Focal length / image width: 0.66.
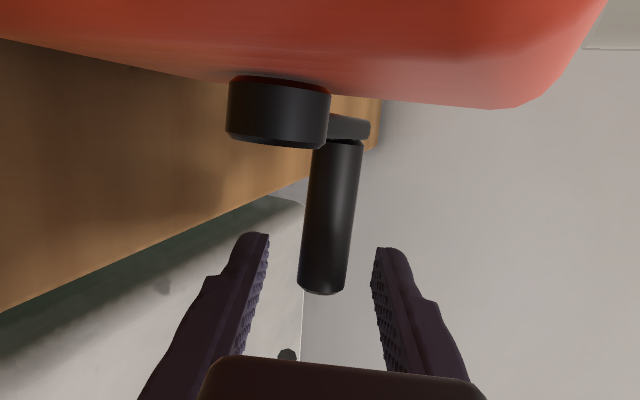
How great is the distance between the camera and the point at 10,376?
0.513 feet

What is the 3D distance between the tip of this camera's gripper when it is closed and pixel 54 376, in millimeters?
115

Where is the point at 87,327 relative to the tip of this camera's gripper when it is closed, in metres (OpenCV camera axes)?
(-0.101, 0.032, 0.018)

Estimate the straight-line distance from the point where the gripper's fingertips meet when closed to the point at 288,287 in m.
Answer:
0.193

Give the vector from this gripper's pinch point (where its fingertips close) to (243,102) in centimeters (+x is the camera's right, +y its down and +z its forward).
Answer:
(-1.7, -4.4, -7.6)

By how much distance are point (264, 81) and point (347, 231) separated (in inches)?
2.57

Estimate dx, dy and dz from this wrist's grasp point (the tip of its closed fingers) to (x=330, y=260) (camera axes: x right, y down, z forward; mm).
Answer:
(3, -4, -28)

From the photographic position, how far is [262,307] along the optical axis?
317 millimetres

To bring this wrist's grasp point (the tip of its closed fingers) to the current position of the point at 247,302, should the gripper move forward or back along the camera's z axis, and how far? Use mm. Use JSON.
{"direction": "back", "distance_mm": 48}

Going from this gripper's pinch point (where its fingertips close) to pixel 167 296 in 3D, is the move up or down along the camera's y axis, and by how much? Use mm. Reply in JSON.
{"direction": "down", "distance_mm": 27}

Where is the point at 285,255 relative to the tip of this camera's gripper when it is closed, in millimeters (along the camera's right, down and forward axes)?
(-27, 20, 169)

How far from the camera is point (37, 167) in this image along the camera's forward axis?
0.384 feet

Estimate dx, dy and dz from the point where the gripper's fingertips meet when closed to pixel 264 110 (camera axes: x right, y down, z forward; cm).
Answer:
(-1.2, -4.2, -7.8)

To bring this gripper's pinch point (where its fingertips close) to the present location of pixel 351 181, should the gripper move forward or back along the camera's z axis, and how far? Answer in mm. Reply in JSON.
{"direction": "back", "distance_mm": 31}

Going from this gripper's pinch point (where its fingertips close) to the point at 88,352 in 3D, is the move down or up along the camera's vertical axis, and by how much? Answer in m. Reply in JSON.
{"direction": "down", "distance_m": 0.042}

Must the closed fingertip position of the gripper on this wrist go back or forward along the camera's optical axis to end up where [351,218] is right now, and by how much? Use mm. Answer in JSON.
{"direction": "back", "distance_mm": 27}

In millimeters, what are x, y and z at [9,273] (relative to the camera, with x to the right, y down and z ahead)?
(-84, 20, 116)

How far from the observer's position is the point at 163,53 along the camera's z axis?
8.0cm

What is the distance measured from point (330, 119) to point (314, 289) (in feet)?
0.194
